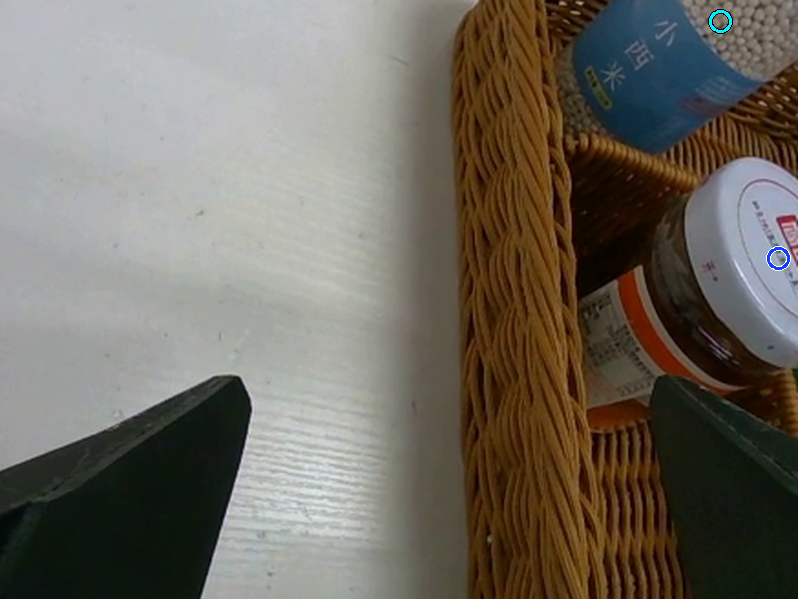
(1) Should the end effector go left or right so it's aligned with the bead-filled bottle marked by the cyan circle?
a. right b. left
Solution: a
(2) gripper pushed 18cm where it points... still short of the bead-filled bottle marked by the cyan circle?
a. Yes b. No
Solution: b
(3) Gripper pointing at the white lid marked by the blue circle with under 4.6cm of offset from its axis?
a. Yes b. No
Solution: b
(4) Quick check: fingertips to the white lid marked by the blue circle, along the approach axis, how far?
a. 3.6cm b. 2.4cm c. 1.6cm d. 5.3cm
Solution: d
